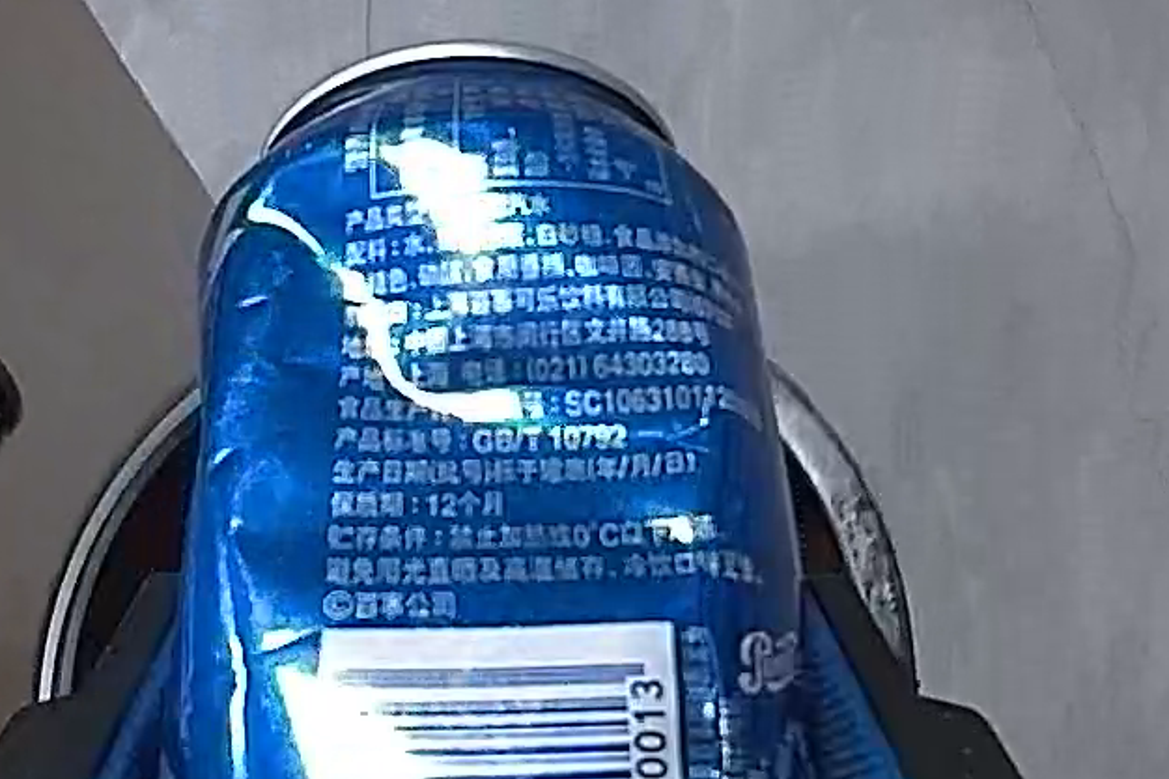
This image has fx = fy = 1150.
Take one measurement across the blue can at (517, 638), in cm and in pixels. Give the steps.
True size ≈ 5.2 cm
Opposite edges: (178, 638), (800, 638)
Apparent size = 800 − 178 = 622 px
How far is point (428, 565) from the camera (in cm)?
9.0
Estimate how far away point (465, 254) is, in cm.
10.4
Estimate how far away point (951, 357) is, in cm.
98.9
